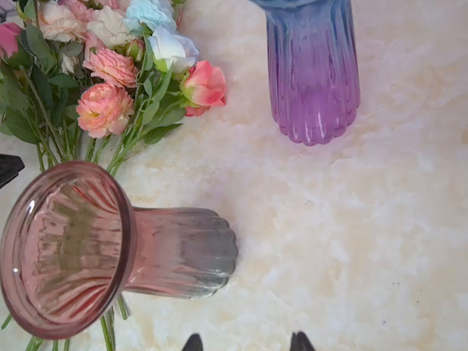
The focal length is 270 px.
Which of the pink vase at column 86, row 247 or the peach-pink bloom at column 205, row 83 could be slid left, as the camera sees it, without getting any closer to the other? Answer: the pink vase
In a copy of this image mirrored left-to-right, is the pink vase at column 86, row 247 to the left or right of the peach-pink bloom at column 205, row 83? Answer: right
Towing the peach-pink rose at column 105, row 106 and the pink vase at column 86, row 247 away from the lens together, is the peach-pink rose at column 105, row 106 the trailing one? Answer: no
